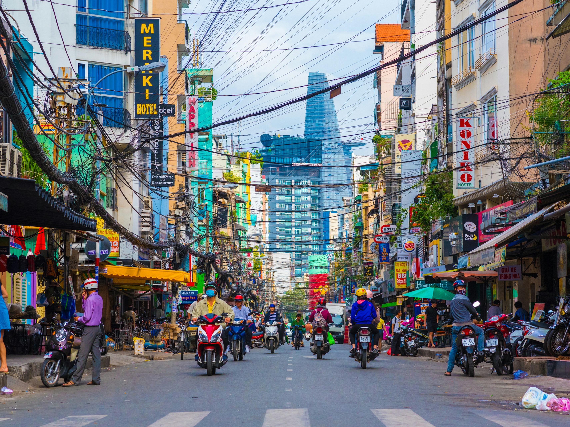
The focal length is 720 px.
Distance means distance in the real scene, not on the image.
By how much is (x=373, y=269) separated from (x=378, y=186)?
9013 mm

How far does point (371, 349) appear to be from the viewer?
17.0 meters

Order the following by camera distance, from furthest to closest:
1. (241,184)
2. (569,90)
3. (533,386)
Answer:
(241,184) → (569,90) → (533,386)

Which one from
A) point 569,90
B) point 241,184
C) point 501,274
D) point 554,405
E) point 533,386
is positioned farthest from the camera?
point 241,184

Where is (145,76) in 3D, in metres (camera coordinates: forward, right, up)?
(33.75, -6.57, 6.43)

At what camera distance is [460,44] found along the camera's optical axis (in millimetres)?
24195

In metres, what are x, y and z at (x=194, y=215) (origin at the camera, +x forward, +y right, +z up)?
(41.58, -5.22, -0.13)

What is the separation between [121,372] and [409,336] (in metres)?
12.2

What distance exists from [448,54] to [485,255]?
57.1 feet

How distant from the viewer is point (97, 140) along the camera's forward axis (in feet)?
102

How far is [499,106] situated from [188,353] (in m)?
15.0

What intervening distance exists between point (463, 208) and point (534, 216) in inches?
621

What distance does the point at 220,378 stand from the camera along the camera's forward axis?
1390cm

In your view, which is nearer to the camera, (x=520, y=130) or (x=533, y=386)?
(x=533, y=386)

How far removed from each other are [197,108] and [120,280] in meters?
29.5

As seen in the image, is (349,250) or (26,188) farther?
(349,250)

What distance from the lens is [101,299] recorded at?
12.9 meters

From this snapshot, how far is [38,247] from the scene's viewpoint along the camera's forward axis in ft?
78.5

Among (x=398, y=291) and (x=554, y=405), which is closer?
(x=554, y=405)

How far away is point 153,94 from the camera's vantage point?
25.8 m

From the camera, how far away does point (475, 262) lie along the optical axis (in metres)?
19.0

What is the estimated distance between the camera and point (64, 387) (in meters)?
12.6

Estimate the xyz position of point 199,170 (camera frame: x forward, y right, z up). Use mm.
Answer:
(62969, -7526, 3763)
